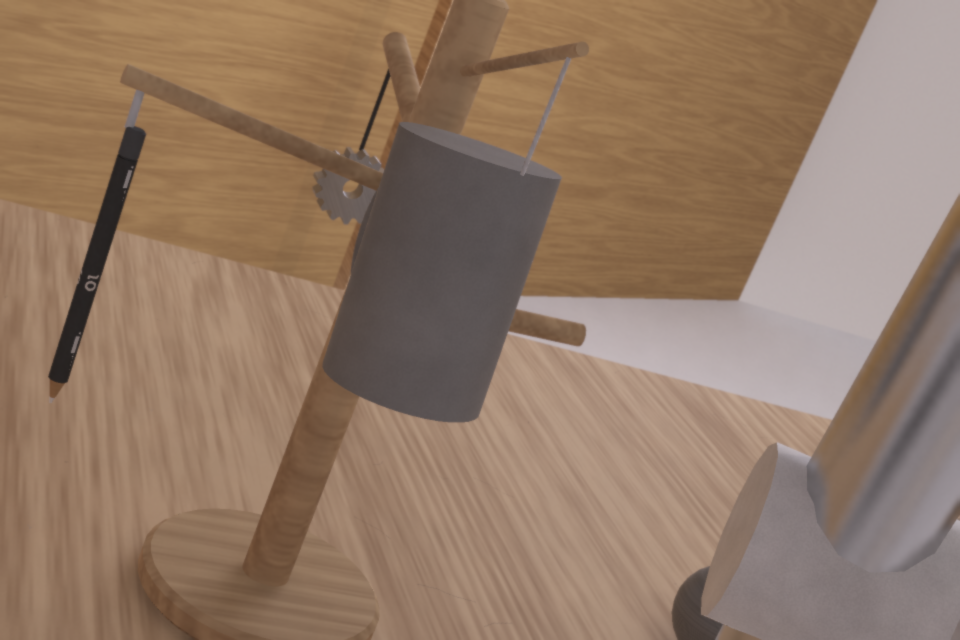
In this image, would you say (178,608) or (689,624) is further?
(689,624)

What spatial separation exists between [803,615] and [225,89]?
309.9 cm

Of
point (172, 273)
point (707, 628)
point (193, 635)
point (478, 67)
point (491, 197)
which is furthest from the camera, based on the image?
point (172, 273)

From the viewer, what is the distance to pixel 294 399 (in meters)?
0.916

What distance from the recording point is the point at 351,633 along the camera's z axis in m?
0.658

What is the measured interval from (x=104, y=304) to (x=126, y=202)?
2.561m

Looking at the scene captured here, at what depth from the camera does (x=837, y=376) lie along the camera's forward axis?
5.418 meters

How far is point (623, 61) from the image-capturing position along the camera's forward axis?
4583 mm

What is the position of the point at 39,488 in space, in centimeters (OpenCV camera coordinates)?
(-21.5, 8.2, 70.0)

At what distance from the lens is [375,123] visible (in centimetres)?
390.1

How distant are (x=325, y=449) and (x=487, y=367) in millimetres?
131

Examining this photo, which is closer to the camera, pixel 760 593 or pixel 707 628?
pixel 760 593

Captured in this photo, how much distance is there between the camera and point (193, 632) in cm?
62.8

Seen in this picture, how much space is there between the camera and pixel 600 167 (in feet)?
15.673

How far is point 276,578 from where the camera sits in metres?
0.669

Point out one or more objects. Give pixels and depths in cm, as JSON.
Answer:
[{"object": "pen", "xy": [96, 258], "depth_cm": 58.8}]

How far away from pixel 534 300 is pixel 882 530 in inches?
169.39

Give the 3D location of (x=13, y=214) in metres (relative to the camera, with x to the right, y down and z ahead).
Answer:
(-0.336, -0.076, 1.032)
